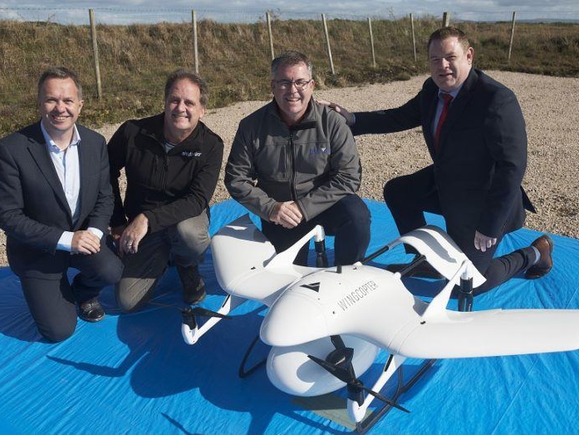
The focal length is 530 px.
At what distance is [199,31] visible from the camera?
19471 millimetres

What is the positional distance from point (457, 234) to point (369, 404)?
1545 mm

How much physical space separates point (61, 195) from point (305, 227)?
1639mm

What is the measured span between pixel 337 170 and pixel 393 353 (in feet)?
5.11

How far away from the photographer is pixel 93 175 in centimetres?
343

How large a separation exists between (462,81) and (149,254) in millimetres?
2425

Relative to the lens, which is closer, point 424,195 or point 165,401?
point 165,401

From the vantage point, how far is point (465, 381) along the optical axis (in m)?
2.92

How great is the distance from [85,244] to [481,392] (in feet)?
8.13

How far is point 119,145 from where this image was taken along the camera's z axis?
3.65 meters

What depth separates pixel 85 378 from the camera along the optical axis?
307cm

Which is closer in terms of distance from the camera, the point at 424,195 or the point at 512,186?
the point at 512,186

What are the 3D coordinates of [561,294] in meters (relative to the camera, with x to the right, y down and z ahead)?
(1.90, 0.54, 3.70)

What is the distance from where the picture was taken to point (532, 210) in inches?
145

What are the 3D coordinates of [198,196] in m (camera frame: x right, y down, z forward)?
(-0.63, -0.14, 3.64)

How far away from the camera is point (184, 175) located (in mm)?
3636

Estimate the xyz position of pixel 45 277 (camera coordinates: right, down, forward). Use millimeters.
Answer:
(-1579, 387, 3402)

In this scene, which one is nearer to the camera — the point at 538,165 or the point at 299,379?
the point at 299,379

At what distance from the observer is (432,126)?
3.69 metres

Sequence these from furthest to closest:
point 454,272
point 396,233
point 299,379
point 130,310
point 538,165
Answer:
point 538,165 → point 396,233 → point 130,310 → point 454,272 → point 299,379

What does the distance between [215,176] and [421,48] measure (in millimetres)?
18439

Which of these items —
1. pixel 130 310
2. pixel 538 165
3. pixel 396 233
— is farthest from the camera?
pixel 538 165

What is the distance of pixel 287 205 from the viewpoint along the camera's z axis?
3.46 m
